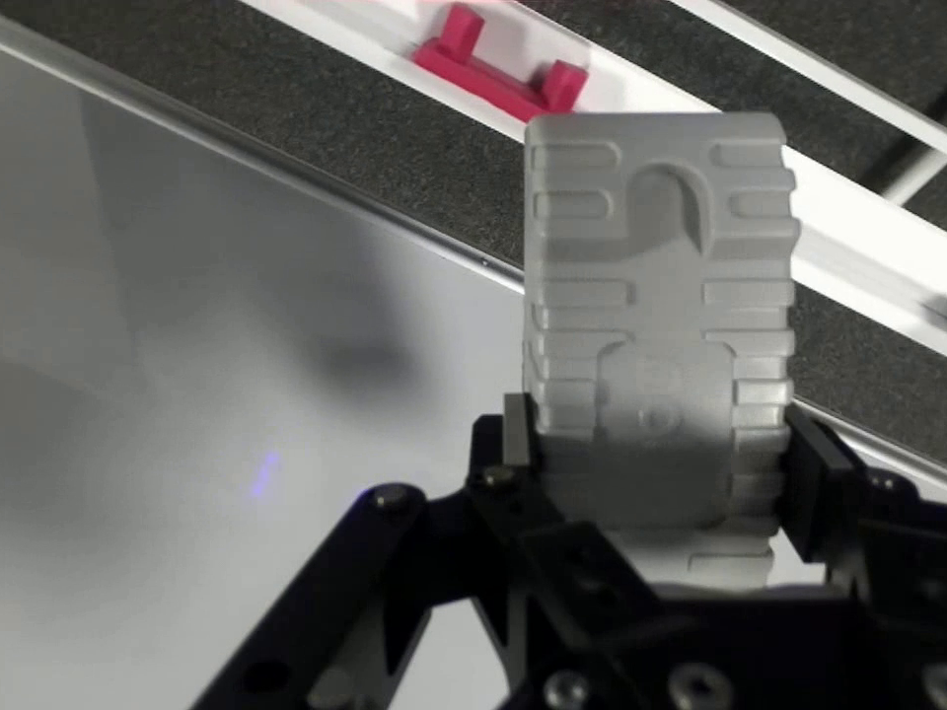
- Set the gripper width for the gray eraser: how wide is it (inches)? Leave out the unit.
= 2.1
- i need the depth for the gray eraser
Answer in inches. Leave out the unit.
= 5.7
- What would a ruler say the gray eraser is, lengthwise (inches)? Leave out the unit.
= 3.4
